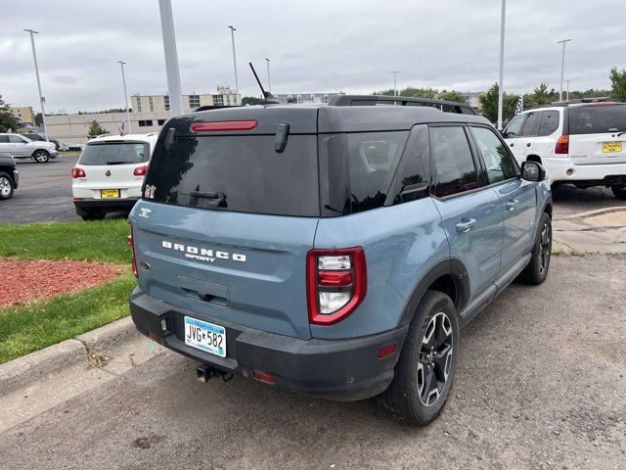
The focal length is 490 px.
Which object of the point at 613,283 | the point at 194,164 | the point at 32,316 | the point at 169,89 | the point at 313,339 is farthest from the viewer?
the point at 169,89

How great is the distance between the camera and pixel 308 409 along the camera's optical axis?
3148 mm

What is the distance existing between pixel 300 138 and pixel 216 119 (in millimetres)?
627

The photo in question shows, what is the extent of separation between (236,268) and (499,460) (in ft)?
5.61

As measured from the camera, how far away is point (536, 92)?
4059 centimetres

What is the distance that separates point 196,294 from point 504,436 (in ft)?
6.30

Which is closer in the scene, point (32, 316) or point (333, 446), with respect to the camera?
point (333, 446)

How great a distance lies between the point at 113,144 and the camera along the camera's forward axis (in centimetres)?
885

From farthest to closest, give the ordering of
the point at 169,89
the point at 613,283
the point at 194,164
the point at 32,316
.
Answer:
the point at 169,89, the point at 613,283, the point at 32,316, the point at 194,164

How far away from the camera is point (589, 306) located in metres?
4.69

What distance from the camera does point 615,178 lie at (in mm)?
8961

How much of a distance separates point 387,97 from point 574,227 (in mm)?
6079

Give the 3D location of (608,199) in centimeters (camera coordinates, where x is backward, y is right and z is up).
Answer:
(-1038, 621, 75)

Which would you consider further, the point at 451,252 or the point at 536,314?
the point at 536,314

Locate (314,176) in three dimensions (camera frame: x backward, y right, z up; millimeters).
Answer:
(-2379, 7, 280)

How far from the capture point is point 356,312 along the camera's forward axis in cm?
235

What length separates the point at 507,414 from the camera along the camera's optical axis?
9.86 feet

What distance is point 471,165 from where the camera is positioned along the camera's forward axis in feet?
11.8

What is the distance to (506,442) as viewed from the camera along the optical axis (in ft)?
9.02

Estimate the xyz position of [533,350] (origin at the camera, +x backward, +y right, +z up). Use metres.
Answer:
(-3.85, 1.72, -0.89)

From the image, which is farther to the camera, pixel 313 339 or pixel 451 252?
pixel 451 252

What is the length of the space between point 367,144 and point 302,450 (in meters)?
1.72

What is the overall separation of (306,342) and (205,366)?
2.86ft
